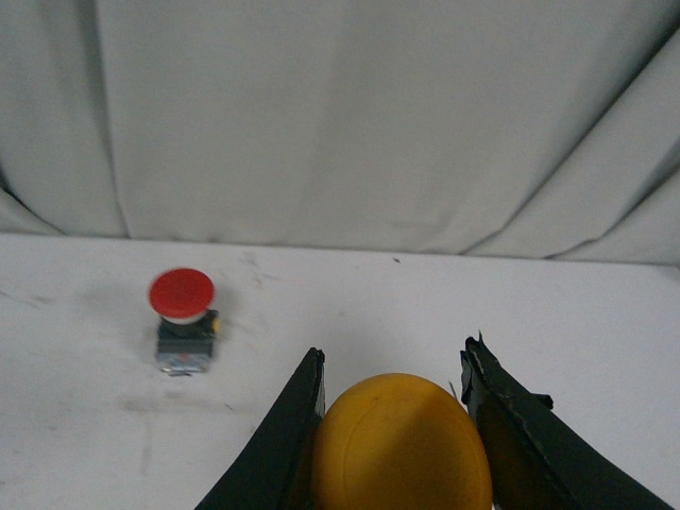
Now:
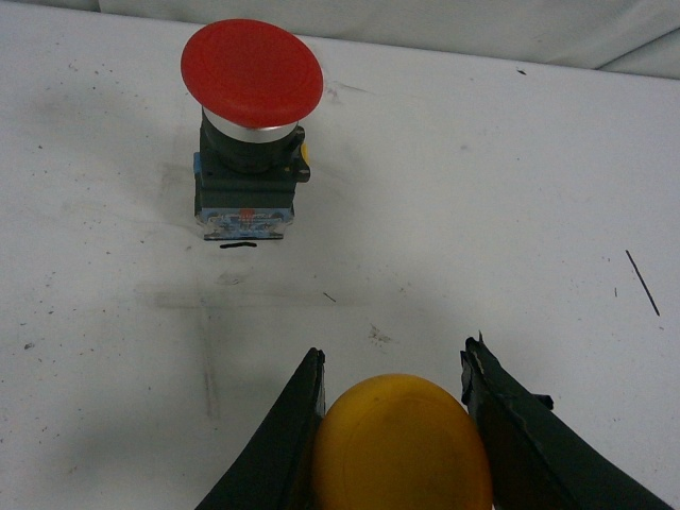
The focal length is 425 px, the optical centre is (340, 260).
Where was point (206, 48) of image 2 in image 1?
[159, 282]
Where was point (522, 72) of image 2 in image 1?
[396, 260]
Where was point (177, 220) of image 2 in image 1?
[148, 359]
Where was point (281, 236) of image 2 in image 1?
[205, 370]
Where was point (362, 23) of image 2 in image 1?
[281, 239]
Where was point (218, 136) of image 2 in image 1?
[162, 320]
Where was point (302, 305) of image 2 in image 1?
[211, 411]
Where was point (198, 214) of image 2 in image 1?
[157, 356]
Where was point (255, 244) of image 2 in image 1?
[190, 374]
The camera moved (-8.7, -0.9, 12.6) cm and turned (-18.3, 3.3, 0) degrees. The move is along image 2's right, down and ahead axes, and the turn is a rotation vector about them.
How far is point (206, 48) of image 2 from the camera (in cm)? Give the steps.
Same point in image 1: (159, 282)
Lens distortion: small
With the camera's turn undone = (159, 282) rotated by (18.3, -3.3, 0) degrees = (122, 142)
Parallax in y = 142 - 48 = 94 px
Pixels from centre = 142 - 260 = -118 px
Depth = (focal length × move down - pixels from centre × move ahead) / parallax = (425 × (-0.9) - (-118) × 12.6) / 94 = (-382.5 - (-1486.8)) / 94 = 1104.3 / 94 = 11.7 cm
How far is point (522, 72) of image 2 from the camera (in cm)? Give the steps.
Same point in image 1: (396, 260)
Lens distortion: small
With the camera's turn undone = (396, 260) rotated by (18.3, -3.3, 0) degrees = (373, 120)
Parallax in x = 373 - 522 = -149 px
Pixels from centre = 373 - 340 = 33 px
Depth = (focal length × move right - pixels from centre × move ahead) / parallax = (425 × (-8.7) - 33 × 12.6) / (-149) = (-3697.5 - 415.8) / (-149) = -4113.3 / (-149) = 27.6 cm
